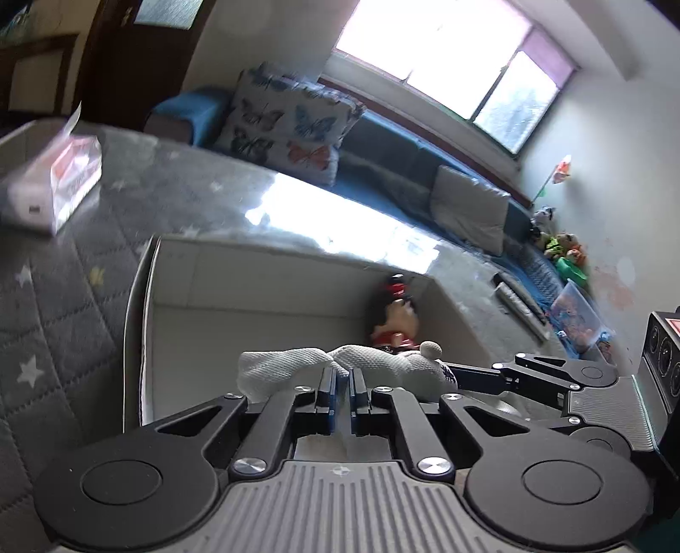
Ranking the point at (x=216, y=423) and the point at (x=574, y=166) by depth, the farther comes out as the point at (x=574, y=166).
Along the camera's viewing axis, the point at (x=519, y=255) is 210 cm out.
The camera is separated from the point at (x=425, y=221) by 170 cm.
